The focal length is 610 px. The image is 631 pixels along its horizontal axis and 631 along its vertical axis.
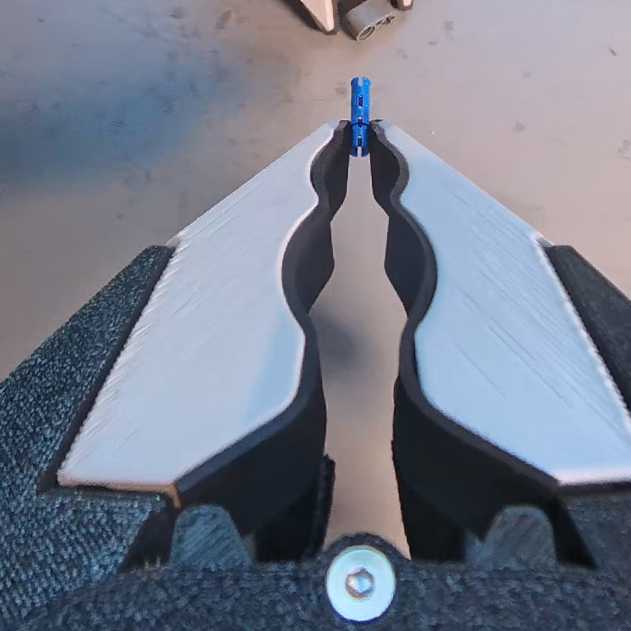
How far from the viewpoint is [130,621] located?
0.187ft

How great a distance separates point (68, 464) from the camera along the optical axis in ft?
0.24

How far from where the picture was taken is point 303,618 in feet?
0.18

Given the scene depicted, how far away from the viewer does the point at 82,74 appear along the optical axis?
0.18 meters

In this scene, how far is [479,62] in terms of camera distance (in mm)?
174

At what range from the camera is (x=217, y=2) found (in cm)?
17.8

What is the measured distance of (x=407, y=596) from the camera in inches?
2.23

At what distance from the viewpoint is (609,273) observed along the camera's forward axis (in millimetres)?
168

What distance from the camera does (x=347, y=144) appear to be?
5.11 inches
